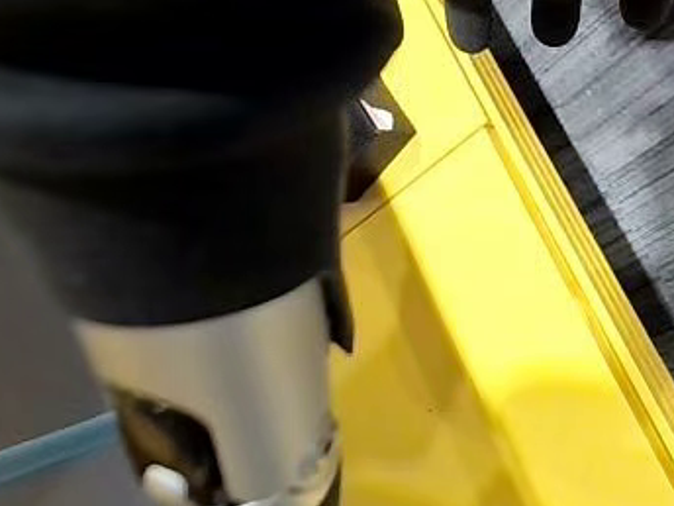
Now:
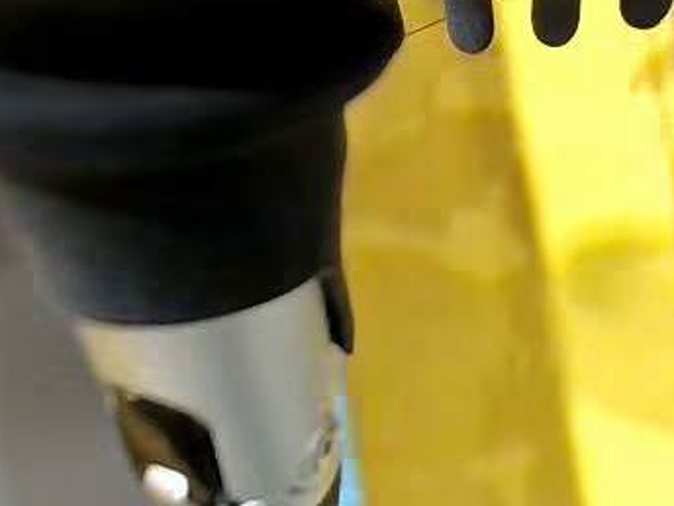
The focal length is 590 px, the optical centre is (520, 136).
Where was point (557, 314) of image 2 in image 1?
[529, 503]
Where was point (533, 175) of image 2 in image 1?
[463, 363]
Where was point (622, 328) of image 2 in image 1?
[594, 497]
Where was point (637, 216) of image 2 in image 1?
[572, 375]
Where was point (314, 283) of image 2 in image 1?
on the gripper
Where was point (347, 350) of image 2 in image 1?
on the gripper
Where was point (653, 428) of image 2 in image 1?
out of view
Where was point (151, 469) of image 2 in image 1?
on the gripper
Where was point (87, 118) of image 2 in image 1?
on the gripper
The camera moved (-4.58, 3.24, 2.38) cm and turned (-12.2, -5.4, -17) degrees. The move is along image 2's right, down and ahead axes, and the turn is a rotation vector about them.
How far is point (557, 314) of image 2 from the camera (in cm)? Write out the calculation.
Same point in image 1: (529, 503)
Lens distortion: small
Corrected for the turn = (529, 503) rotated by (12.2, 5.4, 17) degrees = (501, 344)
Disparity in x = 501 - 557 = -56 px
Pixels from centre = 501 - 520 = -19 px
Depth = (focal length * move right - pixels from centre * move ahead) / disparity = (590 * (-4.58) - (-19) * 2.38) / (-56) = (-2702.2 - (-45.22)) / (-56) = -2656.98 / (-56) = 47.4 cm
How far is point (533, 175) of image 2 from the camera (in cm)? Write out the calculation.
Same point in image 1: (463, 363)
Lens distortion: small
Corrected for the turn = (463, 363) rotated by (12.2, 5.4, 17) degrees = (478, 212)
Disparity in x = 478 - 533 = -55 px
Pixels from centre = 478 - 520 = -42 px
Depth = (focal length * move right - pixels from centre * move ahead) / disparity = (590 * (-4.58) - (-42) * 2.38) / (-55) = (-2702.2 - (-99.96)) / (-55) = -2602.24 / (-55) = 47.3 cm
